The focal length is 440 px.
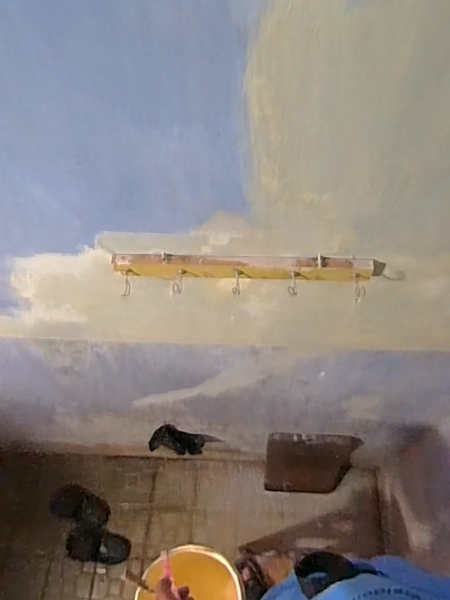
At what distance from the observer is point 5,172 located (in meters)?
0.53

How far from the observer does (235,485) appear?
2.13m

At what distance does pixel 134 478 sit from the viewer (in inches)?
86.34

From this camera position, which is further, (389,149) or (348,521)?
(348,521)

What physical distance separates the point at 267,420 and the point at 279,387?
299mm

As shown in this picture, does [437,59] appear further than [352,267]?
No

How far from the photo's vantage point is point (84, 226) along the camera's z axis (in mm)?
637

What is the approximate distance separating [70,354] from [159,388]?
263mm

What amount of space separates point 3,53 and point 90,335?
25.78 inches

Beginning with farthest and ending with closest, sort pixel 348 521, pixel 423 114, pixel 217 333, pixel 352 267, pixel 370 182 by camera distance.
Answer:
1. pixel 348 521
2. pixel 217 333
3. pixel 352 267
4. pixel 370 182
5. pixel 423 114

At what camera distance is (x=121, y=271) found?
27.36 inches

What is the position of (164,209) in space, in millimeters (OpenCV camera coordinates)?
(-80, -122, 588)

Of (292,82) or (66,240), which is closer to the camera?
(292,82)

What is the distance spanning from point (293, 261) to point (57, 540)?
205.1 cm

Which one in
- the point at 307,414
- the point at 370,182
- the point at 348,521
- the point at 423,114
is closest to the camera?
the point at 423,114

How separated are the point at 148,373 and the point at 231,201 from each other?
0.70 m

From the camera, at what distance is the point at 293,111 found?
0.43 meters

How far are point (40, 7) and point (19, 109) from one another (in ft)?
0.40

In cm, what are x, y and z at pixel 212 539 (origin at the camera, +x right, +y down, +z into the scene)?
(-5.4, 107.0, 206.4)

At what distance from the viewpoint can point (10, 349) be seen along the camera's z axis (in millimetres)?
1130

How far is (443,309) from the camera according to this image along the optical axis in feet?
2.50

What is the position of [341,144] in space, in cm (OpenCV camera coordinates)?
(12.5, -16.7, 46.0)

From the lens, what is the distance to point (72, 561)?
2.11 metres
